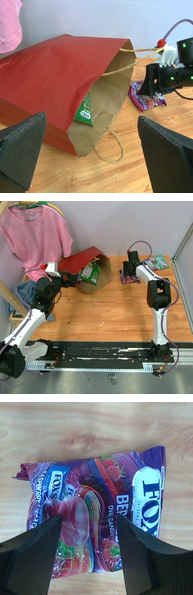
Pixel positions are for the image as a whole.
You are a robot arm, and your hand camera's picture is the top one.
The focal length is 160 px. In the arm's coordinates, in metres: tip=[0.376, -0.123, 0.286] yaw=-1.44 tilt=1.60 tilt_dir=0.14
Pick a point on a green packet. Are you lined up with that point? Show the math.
Green packet: pixel (83, 114)
Where the gripper would land, going straight down: (58, 184)
Error right in the picture ≈ 0.039 m
Error up in the picture ≈ 0.174 m
Picture right, in the arm's axes = (cos(yaw), sin(yaw)) = (cos(-1.44), sin(-1.44)) = (0.130, -0.991)
Picture up, in the arm's axes = (-sin(yaw), cos(yaw)) = (0.991, 0.130)
Move = error right × picture right + error up × picture up = 0.039 × (0.130, -0.991) + 0.174 × (0.991, 0.130) = (0.178, -0.016) m
Goal = tip + move = (0.376, -0.123) + (0.178, -0.016) = (0.554, -0.139) m
Length of the move = √(0.178² + (-0.016)²) = 0.179 m
Lined up (within 0.02 m)? 0.179 ≥ 0.02, so no
